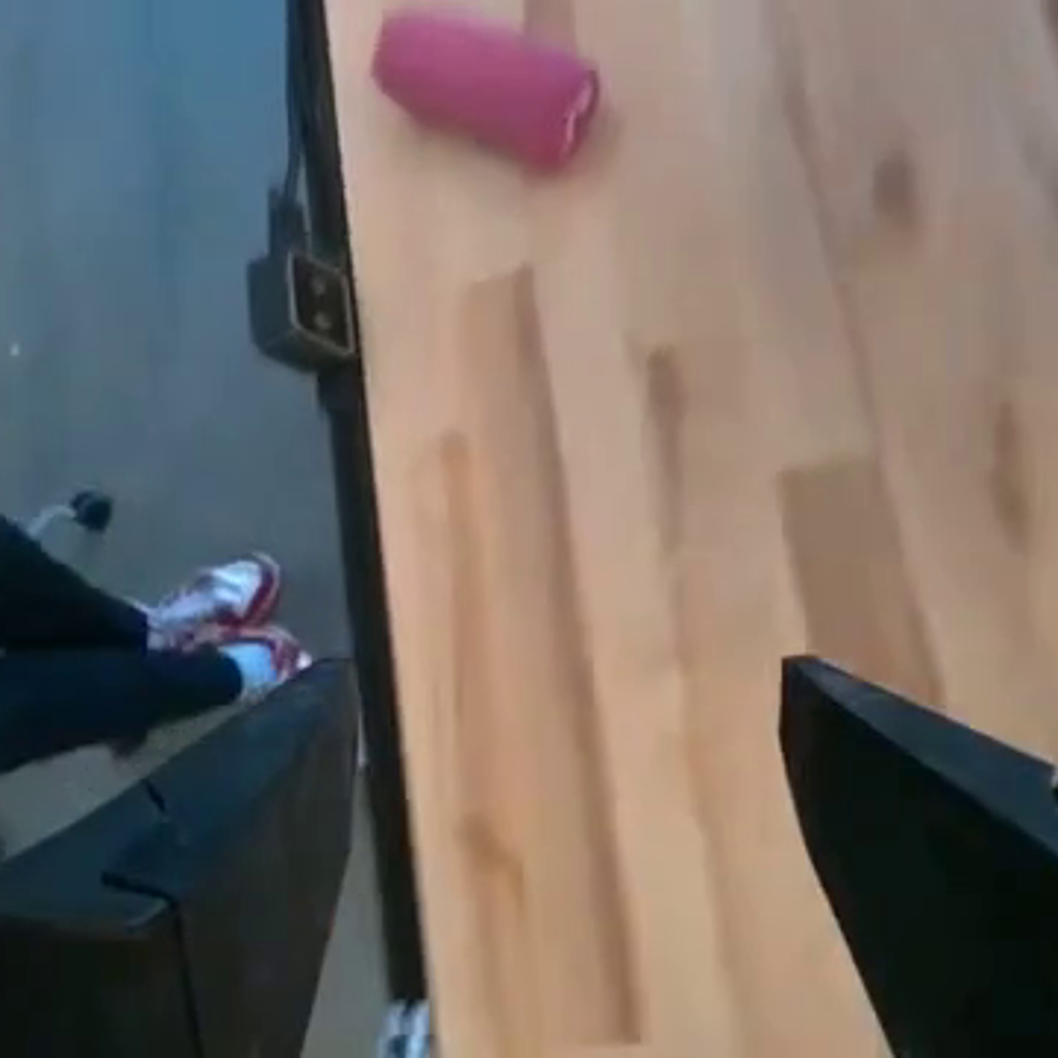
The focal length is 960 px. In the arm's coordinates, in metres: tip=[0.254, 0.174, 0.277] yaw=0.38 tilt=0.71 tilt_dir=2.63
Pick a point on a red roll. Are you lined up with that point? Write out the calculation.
Red roll: at (492, 86)
Going straight down, the gripper lands at: (875, 704)
Gap right in the picture ~ -0.139 m
Gap up in the picture ~ 0.273 m
Picture right, in the arm's axes = (cos(yaw), sin(yaw)) = (cos(0.38), sin(0.38)) = (0.929, 0.371)
Picture up, in the arm's axes = (-sin(yaw), cos(yaw)) = (-0.371, 0.929)
Move = gap right * picture right + gap up * picture up = -0.139 * (0.929, 0.371) + 0.273 * (-0.371, 0.929) = (-0.230, 0.202) m
Goal = tip + move = (0.254, 0.174) + (-0.230, 0.202) = (0.024, 0.376) m
Distance to move = sqrt((-0.230)**2 + 0.202**2) = 0.306 m
Lined up (within 0.02 m)? 0.306 >= 0.02, so no
